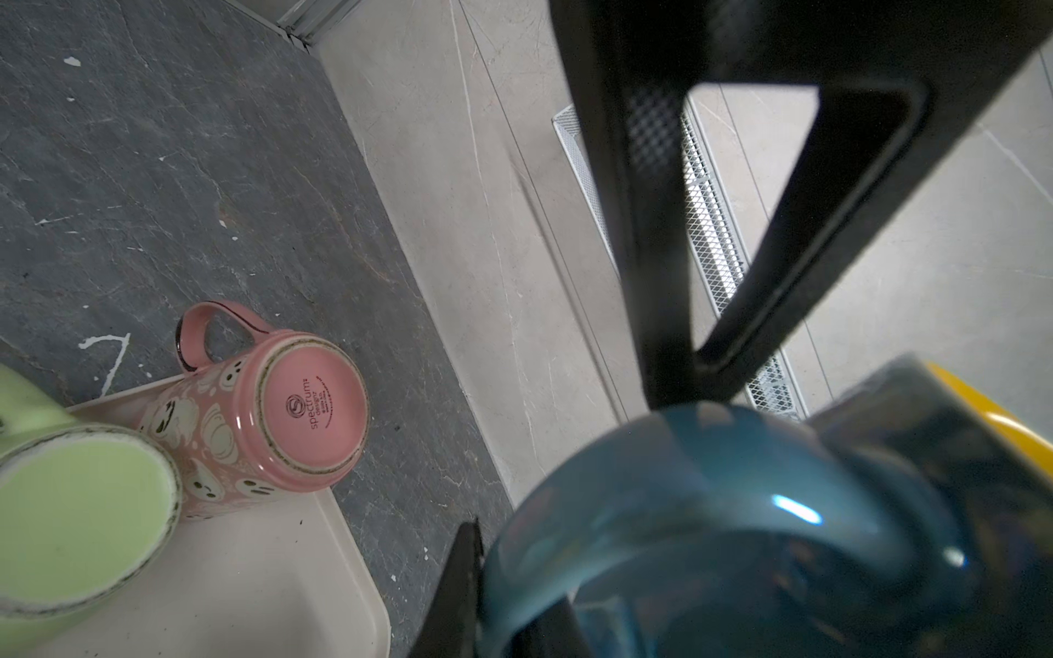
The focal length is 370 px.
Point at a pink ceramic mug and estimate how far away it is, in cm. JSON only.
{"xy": [261, 421], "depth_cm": 18.1}
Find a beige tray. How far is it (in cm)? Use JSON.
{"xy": [258, 585], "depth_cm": 25.8}
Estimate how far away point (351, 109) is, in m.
0.602
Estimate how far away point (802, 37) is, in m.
0.049
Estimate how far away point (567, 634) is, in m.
0.061
